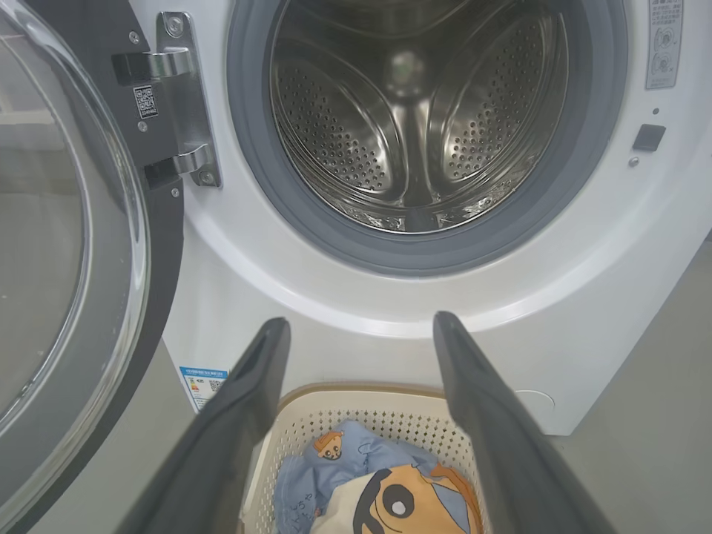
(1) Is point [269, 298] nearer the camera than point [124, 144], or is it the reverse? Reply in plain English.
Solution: Of point [269, 298] and point [124, 144], the shallower in depth is point [124, 144].
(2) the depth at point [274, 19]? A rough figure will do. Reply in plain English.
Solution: Point [274, 19] appears at a camera distance of 0.26 m.
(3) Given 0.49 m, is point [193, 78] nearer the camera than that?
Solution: Yes
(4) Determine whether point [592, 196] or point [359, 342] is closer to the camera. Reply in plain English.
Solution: Looking at point [592, 196] and point [359, 342], the camera sits closer to point [592, 196].
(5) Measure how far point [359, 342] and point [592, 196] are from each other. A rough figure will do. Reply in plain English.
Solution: A straight line from point [359, 342] to point [592, 196] would be 0.29 m long.
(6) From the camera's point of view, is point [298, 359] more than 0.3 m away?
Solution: Yes
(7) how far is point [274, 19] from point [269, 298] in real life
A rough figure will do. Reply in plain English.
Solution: The segment joining point [269, 298] and point [274, 19] has a length of 0.26 m.
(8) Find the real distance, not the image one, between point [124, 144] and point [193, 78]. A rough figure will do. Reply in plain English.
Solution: Point [124, 144] and point [193, 78] are 0.09 m apart.
